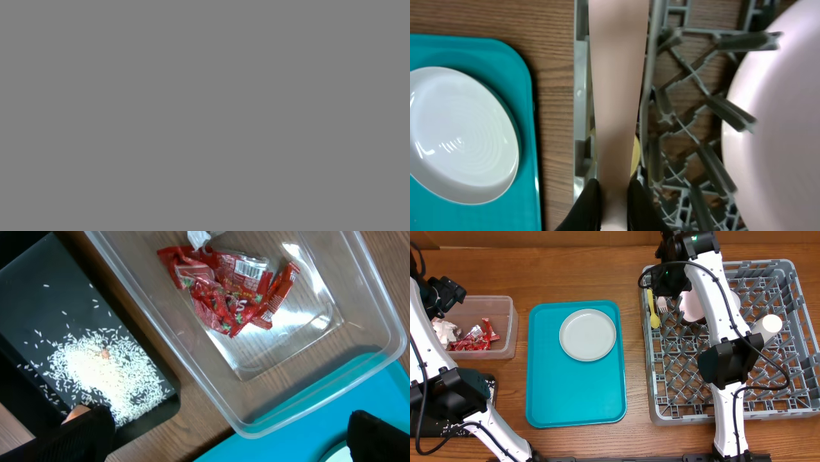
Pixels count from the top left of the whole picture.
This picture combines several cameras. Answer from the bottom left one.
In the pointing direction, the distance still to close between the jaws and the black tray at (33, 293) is 22 centimetres.
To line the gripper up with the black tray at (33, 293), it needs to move 24 centimetres left.
